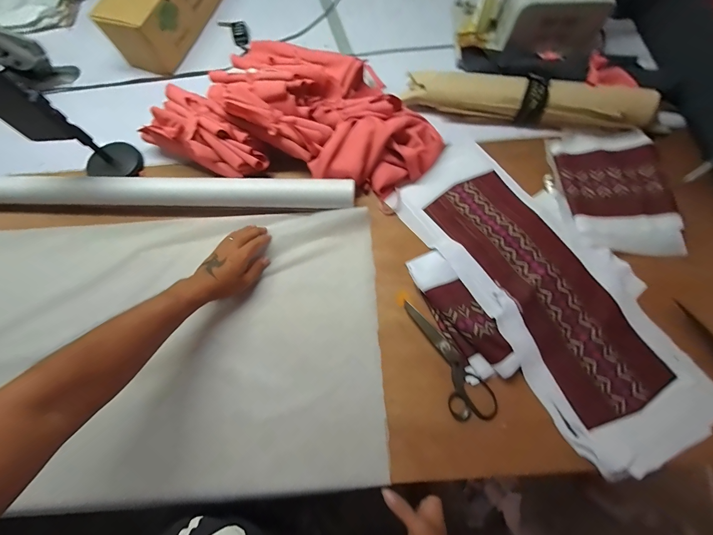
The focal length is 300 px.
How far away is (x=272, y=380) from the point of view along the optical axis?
0.503 metres

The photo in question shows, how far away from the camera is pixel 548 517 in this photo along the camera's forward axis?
108.3cm

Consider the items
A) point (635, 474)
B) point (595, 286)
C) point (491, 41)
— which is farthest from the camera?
point (491, 41)

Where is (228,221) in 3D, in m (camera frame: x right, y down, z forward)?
(-0.249, -0.090, 0.591)

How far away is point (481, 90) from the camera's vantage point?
0.622 m

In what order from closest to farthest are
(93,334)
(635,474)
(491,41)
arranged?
(93,334) < (635,474) < (491,41)

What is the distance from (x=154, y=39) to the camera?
707mm

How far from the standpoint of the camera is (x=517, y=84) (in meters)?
0.600

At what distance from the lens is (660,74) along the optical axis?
2.143 feet

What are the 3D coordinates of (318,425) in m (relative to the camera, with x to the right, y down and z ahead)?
(-0.058, 0.244, 0.469)

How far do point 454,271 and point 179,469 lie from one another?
1.729ft

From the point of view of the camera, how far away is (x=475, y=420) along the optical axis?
456 millimetres

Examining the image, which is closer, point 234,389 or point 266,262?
point 234,389

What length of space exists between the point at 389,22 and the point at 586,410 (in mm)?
1039

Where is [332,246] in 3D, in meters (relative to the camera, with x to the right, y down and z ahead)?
(-0.045, -0.040, 0.571)

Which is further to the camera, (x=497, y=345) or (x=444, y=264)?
(x=444, y=264)

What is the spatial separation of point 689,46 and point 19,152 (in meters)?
1.523

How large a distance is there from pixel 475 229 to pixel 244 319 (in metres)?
0.444

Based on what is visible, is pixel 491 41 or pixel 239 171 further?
pixel 491 41

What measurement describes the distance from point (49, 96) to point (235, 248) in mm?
666

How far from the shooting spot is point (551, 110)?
610 mm

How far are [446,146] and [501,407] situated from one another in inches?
19.81

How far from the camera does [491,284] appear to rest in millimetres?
510
